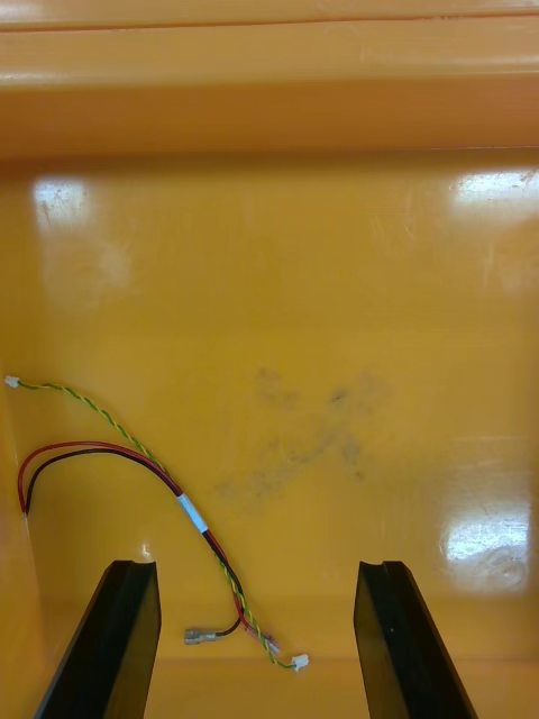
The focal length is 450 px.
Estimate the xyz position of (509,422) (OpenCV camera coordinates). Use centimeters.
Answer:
(12.1, 3.1, 21.3)

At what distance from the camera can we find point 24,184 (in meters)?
0.191

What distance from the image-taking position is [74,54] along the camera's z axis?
123mm

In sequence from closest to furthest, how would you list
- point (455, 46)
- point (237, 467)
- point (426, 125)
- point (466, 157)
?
point (455, 46)
point (426, 125)
point (466, 157)
point (237, 467)

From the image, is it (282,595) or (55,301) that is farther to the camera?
(282,595)

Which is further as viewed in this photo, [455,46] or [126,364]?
[126,364]

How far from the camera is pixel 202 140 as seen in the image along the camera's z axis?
17.5 centimetres

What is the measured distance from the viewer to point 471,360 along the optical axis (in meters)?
0.207

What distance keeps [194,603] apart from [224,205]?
20.5cm

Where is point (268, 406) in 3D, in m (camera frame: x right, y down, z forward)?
(0.004, 0.022, 0.213)

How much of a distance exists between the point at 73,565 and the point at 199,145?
217mm

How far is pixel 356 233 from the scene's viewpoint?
19.5 centimetres

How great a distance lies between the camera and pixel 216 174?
0.190 meters

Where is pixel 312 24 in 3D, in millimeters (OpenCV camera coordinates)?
(15, -93, 121)

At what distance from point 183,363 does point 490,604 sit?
0.209 metres

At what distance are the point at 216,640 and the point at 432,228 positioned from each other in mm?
240

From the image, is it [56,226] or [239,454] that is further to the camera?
[239,454]

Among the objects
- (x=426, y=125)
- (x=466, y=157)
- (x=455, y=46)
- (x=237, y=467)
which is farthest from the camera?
(x=237, y=467)

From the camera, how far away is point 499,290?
0.654 feet

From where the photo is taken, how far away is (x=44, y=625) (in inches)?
9.51

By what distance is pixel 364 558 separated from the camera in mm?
230

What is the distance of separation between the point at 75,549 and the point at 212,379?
0.120m

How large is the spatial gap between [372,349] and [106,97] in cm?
14.4
